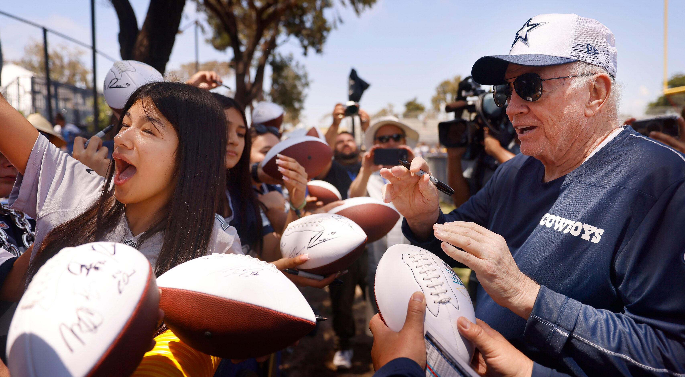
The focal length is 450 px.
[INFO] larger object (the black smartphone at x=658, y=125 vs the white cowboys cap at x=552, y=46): The white cowboys cap
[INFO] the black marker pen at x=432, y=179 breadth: 0.011m
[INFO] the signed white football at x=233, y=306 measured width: 0.154m
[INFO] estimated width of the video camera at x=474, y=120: 0.240m
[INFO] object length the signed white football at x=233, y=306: 0.232m
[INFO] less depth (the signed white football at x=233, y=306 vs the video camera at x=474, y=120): The signed white football
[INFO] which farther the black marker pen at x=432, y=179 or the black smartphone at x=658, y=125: The black smartphone
